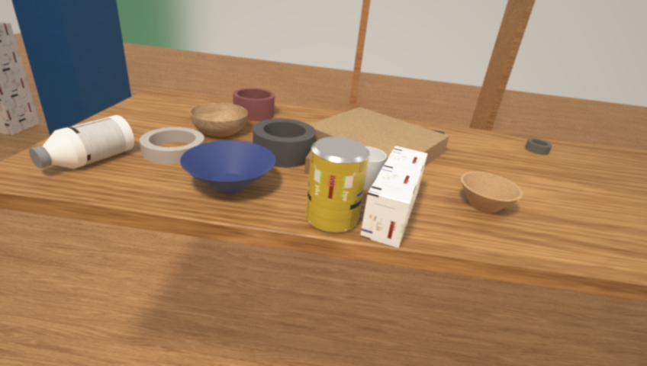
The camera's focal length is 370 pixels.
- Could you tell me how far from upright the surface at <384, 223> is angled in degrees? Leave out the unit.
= 0
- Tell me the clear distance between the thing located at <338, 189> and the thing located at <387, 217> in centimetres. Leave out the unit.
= 1.1
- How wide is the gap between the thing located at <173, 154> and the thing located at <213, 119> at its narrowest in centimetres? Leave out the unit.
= 1.3
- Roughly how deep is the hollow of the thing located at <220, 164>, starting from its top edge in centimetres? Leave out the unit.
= 4.0
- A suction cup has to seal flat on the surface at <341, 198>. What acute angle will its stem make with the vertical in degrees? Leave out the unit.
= 90
